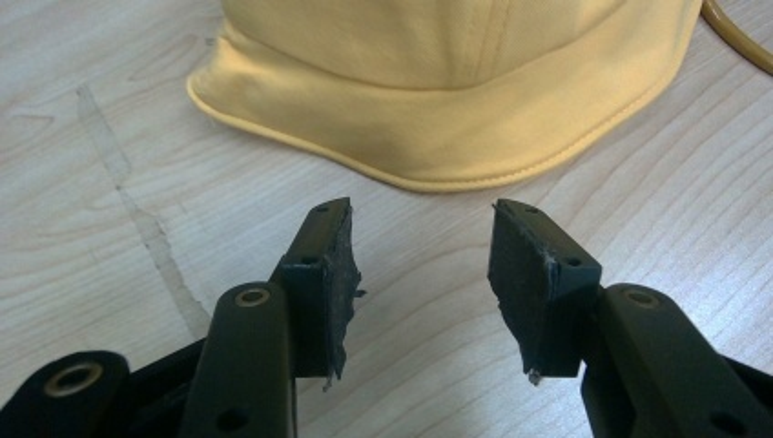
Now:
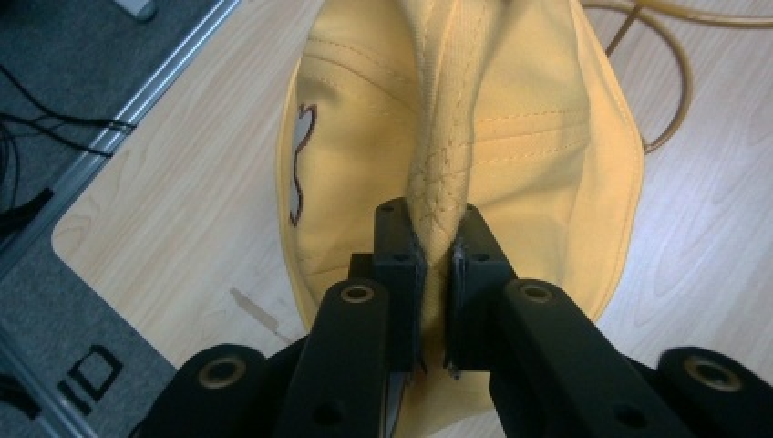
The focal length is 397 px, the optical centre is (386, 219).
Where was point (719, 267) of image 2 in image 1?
out of view
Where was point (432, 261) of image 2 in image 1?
moved
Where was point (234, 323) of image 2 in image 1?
[56, 145]
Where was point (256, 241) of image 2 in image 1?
[161, 28]
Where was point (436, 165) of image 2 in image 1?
moved
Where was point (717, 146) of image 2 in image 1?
out of view
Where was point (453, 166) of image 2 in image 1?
moved
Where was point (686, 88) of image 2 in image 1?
out of view
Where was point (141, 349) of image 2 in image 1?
hidden
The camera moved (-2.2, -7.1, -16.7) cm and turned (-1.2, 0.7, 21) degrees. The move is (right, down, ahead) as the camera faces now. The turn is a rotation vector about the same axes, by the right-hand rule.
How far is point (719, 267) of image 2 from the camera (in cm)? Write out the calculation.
Same point in image 1: out of view, so can't triangulate
Estimated depth ~ 30.3 cm
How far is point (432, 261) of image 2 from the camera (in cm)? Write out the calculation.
Same point in image 1: it moved, so can't triangulate
Estimated depth ~ 8.9 cm
